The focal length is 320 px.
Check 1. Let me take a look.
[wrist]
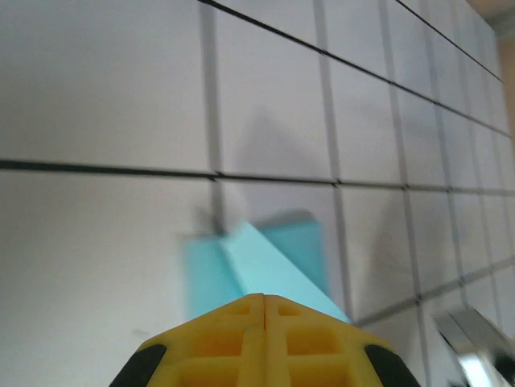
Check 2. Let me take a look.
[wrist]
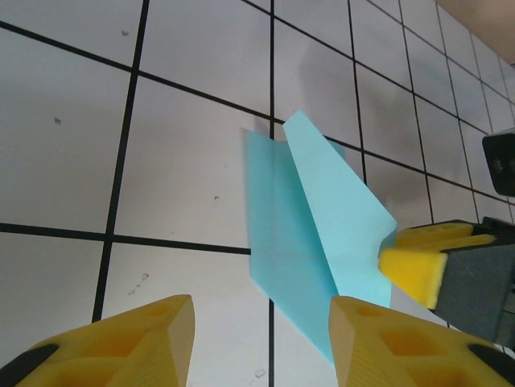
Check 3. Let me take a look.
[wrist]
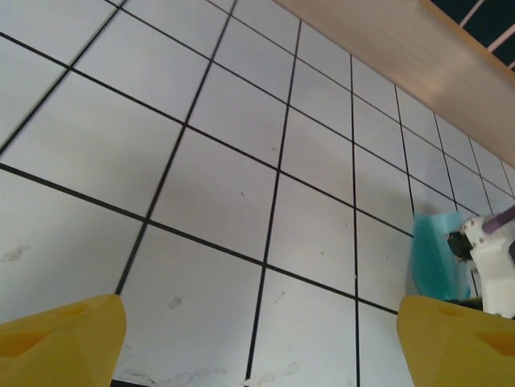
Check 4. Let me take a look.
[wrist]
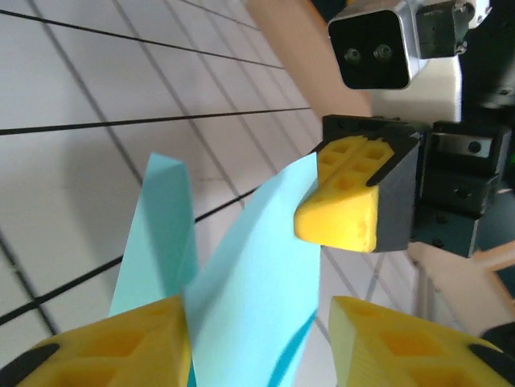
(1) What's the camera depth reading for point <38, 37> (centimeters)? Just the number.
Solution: 24.2
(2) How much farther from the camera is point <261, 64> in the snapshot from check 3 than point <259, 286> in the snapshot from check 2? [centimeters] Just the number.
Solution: 18.4
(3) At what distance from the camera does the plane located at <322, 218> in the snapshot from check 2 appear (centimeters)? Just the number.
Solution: 21.2
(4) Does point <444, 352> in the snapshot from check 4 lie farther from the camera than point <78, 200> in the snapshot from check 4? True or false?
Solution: false
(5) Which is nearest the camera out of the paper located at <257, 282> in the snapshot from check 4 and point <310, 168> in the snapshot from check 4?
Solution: paper located at <257, 282> in the snapshot from check 4
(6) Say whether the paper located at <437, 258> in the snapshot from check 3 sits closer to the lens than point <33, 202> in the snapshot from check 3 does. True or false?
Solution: false
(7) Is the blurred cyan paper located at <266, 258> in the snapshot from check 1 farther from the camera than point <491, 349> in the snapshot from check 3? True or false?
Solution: true
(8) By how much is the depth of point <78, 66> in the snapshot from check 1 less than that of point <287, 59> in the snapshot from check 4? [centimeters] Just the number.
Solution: 56.5
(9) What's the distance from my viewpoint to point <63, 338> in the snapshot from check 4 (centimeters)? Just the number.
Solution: 6.7
